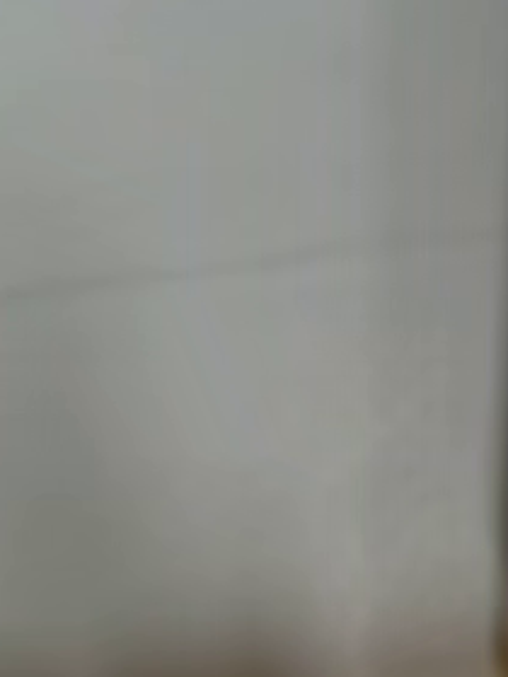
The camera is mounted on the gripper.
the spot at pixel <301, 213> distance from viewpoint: 0.210 meters
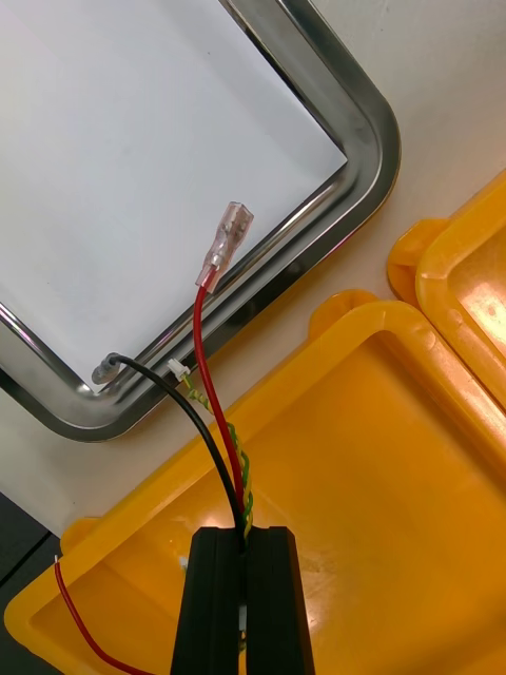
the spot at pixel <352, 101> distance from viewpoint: 0.198 meters
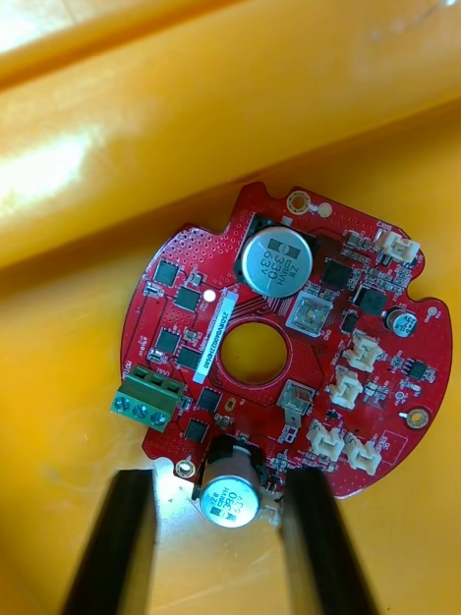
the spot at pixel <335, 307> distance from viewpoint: 0.102 meters
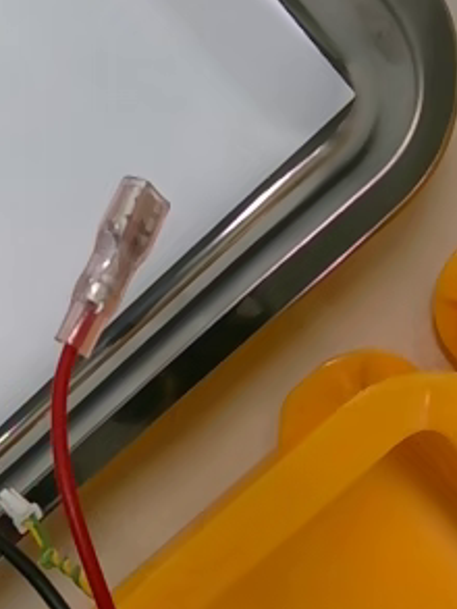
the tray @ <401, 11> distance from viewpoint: 0.218 meters
